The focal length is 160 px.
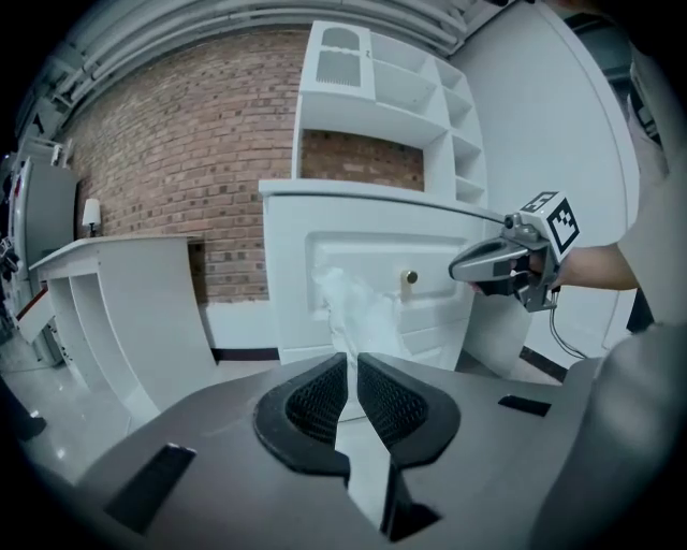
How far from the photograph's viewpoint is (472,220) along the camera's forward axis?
25.9 centimetres

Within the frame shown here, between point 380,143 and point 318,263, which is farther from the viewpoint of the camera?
point 380,143

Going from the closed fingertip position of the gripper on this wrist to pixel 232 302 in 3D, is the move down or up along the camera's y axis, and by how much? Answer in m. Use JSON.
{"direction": "down", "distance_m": 0.106}

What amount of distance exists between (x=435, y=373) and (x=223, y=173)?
1090 millimetres

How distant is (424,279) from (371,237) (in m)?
0.119

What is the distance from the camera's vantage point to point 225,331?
0.799 metres

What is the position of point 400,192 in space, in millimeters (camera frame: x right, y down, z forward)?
(80, -120, 216)

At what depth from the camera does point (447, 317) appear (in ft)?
0.966

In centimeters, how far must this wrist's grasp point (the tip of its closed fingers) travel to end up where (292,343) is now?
15.7

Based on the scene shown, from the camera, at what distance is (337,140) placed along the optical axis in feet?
2.464

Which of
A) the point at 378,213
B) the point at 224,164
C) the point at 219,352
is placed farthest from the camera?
the point at 219,352

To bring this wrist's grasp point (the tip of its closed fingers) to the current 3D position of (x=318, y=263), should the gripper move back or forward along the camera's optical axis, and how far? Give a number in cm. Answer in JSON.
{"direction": "forward", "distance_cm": 10.7}

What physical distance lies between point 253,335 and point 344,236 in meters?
0.918

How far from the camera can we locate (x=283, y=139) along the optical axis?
0.694 metres

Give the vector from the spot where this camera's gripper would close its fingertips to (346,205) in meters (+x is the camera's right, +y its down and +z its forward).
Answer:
(-0.007, -0.145, 0.095)

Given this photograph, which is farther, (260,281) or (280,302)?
(260,281)

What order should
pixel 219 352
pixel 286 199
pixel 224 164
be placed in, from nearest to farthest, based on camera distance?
1. pixel 286 199
2. pixel 224 164
3. pixel 219 352

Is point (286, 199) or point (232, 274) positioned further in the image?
point (232, 274)

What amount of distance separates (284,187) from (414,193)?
0.185 m

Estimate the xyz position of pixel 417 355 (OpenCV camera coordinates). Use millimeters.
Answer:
(146, 165, 298)

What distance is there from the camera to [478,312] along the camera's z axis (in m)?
0.844

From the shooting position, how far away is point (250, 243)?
78.2 cm

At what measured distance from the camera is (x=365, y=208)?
0.211 m

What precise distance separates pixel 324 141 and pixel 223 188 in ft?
1.970

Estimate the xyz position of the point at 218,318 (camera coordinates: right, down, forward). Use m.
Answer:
(-0.736, 0.254, 0.783)

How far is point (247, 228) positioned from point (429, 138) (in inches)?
43.17

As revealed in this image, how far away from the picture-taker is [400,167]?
863 millimetres
